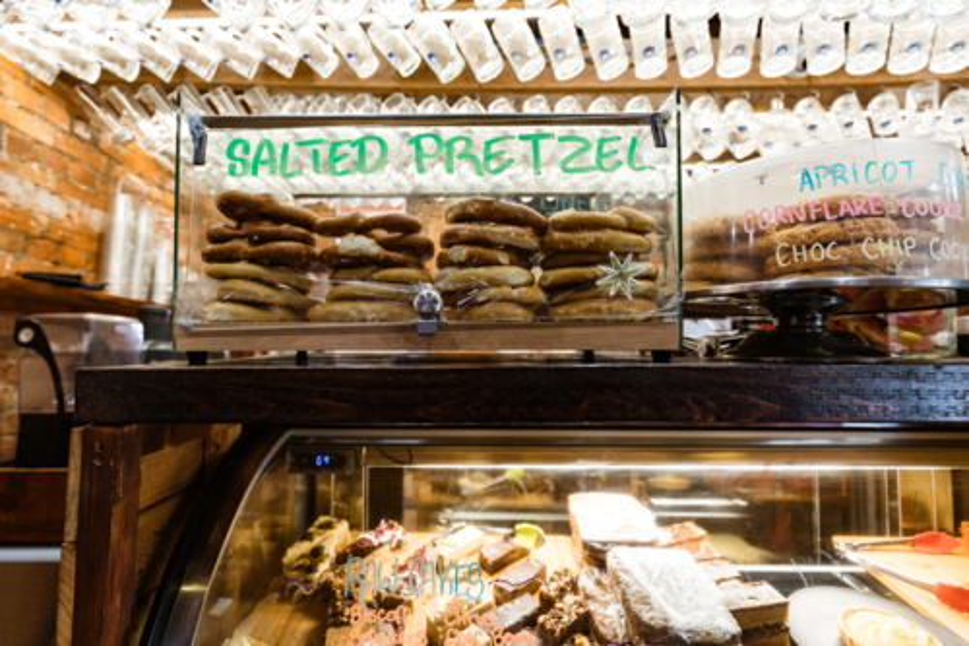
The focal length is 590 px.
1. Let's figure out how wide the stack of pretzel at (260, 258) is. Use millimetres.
111 millimetres
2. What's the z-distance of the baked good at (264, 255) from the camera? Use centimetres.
51.7 centimetres
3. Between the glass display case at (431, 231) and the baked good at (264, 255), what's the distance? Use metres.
0.147 metres
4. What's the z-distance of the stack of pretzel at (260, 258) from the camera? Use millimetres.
520 millimetres
